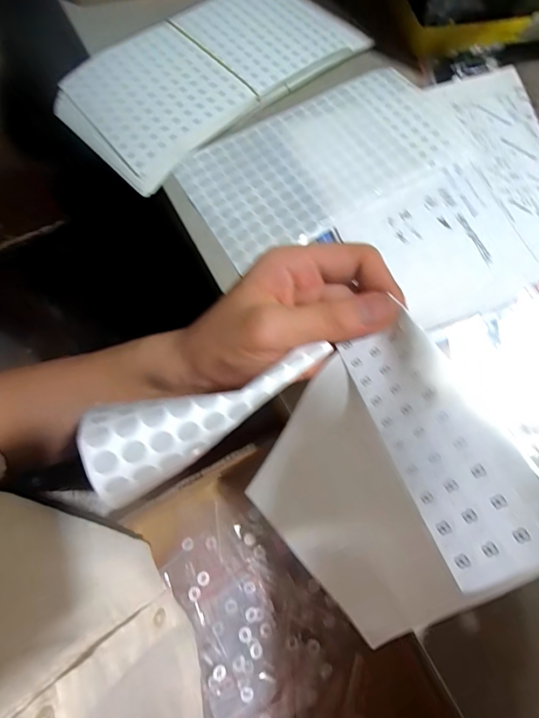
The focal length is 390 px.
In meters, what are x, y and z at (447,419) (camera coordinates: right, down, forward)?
(0.075, 0.025, 0.164)

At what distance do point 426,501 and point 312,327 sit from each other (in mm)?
92

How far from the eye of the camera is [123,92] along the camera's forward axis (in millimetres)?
324

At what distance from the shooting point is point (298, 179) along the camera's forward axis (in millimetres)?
302

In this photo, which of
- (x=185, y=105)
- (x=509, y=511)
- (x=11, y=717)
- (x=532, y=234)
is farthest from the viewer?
(x=185, y=105)

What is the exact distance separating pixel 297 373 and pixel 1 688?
0.199 meters

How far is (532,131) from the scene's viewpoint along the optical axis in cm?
31.7

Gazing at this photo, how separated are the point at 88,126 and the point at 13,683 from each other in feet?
1.214

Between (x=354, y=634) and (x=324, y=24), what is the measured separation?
1.768 ft

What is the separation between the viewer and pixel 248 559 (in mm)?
346

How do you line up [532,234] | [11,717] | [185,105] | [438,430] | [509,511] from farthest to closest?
[185,105]
[532,234]
[11,717]
[438,430]
[509,511]

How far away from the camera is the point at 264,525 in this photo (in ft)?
1.151

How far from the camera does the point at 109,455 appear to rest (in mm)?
172

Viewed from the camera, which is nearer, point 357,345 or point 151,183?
point 357,345

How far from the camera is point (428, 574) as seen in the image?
0.651 ft

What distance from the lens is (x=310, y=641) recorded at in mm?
333

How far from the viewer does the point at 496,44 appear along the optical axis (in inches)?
13.58

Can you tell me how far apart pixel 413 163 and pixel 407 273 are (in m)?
0.101

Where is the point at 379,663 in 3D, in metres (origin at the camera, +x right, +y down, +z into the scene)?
(0.090, 0.244, 0.328)

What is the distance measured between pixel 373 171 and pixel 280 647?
391 mm

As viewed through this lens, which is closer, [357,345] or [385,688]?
[357,345]

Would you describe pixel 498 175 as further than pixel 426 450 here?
Yes

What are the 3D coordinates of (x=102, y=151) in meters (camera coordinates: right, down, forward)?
(-0.137, -0.173, 0.319)
